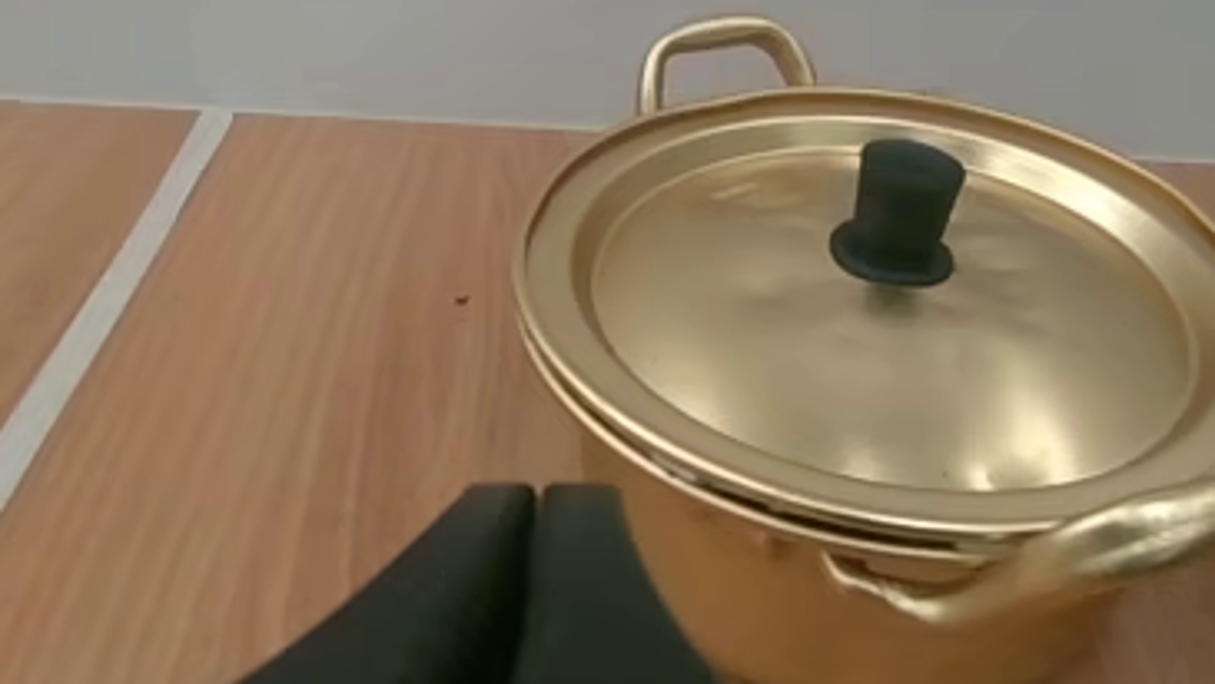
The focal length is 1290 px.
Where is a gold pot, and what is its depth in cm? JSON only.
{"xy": [911, 370], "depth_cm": 25.7}
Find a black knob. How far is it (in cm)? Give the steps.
Pixel: (911, 180)
Edge pixels: (886, 284), (907, 140)
Apparent size = sqrt((907 - 886)^2 + (284 - 140)^2) = 146 px
True size ≈ 3.2 cm
Distance = focal length * true size / apparent size = 1290 * 3.2 / 146 = 28.3 cm
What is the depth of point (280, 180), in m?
0.452
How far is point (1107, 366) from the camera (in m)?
0.266
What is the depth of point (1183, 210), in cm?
31.7
